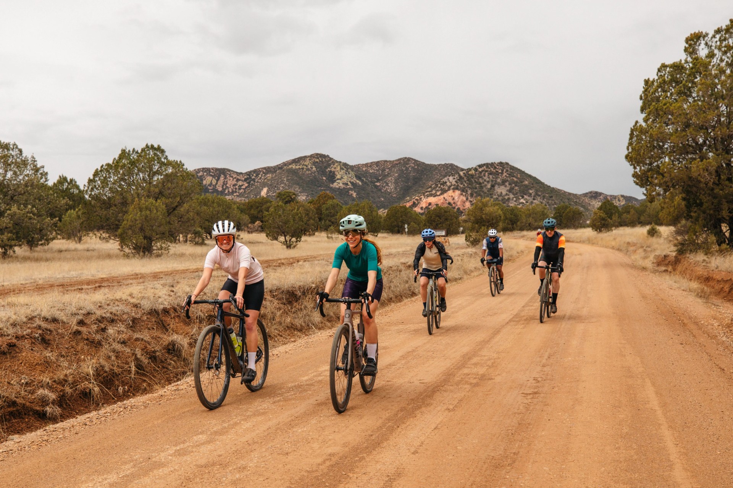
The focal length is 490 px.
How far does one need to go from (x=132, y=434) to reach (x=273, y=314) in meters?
7.54

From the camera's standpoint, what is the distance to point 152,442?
5.08 m

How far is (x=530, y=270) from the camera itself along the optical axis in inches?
1027

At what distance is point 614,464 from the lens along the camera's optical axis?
4.26m

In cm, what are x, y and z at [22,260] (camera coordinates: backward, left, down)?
(-2747, 1937, 95)

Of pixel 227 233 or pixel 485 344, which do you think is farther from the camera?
pixel 485 344

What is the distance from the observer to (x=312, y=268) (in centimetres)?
2102

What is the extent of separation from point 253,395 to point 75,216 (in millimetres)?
47679

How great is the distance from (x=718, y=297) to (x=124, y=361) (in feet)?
59.0

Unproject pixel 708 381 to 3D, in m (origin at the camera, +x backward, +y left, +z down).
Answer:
(-6.77, -4.74, 1.91)

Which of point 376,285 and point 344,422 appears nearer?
point 344,422

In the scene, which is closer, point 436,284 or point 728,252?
point 436,284

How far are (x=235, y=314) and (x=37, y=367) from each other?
363 centimetres

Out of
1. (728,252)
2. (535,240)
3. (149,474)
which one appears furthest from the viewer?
(535,240)

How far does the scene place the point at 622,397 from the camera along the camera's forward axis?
20.1 feet

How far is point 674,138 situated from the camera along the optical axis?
2500 cm

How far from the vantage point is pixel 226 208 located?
55.5 m

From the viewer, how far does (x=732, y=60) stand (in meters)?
25.5

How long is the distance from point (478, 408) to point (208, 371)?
3426 mm

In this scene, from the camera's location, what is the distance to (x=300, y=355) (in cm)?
923

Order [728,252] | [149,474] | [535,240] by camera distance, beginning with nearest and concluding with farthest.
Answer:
1. [149,474]
2. [728,252]
3. [535,240]

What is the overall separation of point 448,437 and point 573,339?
576 cm

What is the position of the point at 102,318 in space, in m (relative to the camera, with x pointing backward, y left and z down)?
(-9.69, 5.23, 1.47)
